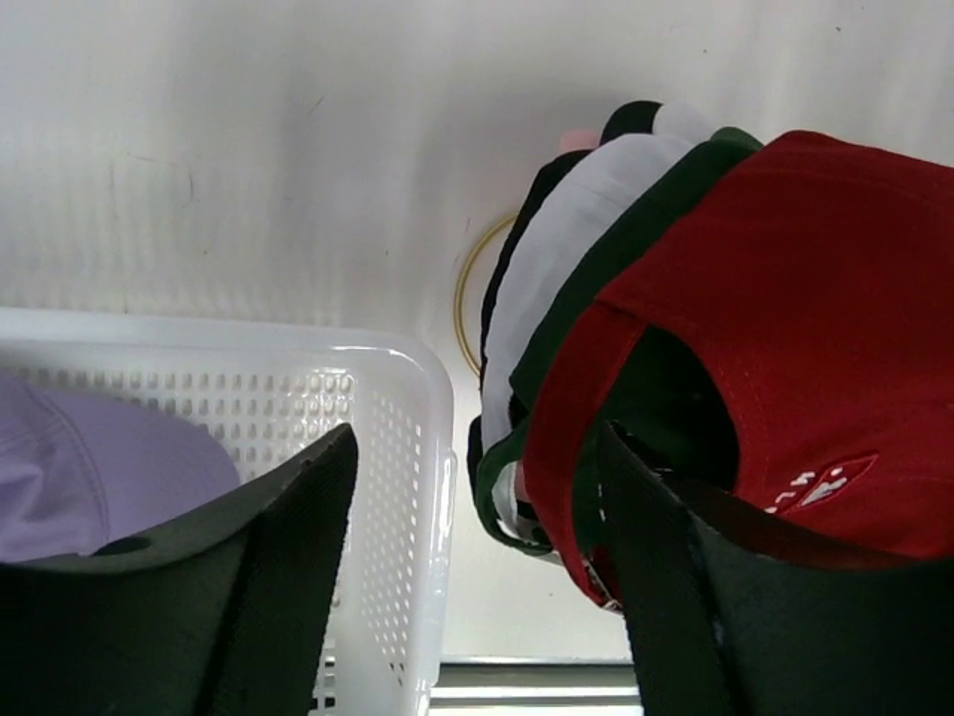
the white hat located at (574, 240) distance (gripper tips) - 9.3 cm
